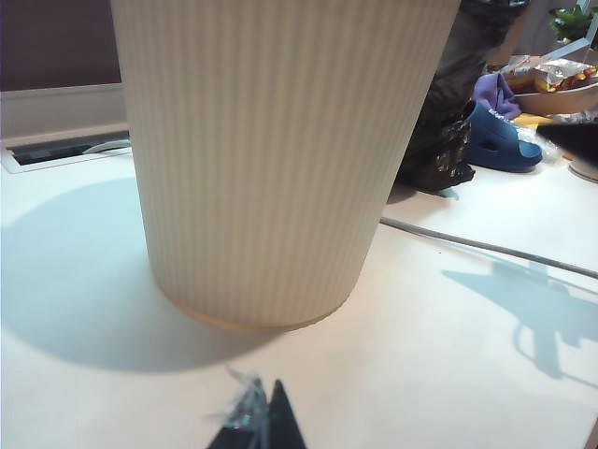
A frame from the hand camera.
the camera and point column 183, row 376 less than 19 cm apart?
A. No B. Yes

A. No

From where this photo was taken, how far away is point column 547, row 29?
A. 393.3 cm B. 114.6 cm C. 260.8 cm D. 172.9 cm

D. 172.9 cm

How far into the scene is point column 406, row 281, counting from the camera?
A. 19.4 cm B. 86.1 cm C. 181.5 cm D. 40.9 cm

D. 40.9 cm

I want to know how far point column 496, row 269 is from the camera.
A. 75.6 cm B. 44.8 cm C. 127.7 cm D. 215.7 cm

B. 44.8 cm

How far is it from point column 208, row 200 over to point column 414, row 103?
A. 14.0 cm B. 7.4 cm

A. 14.0 cm

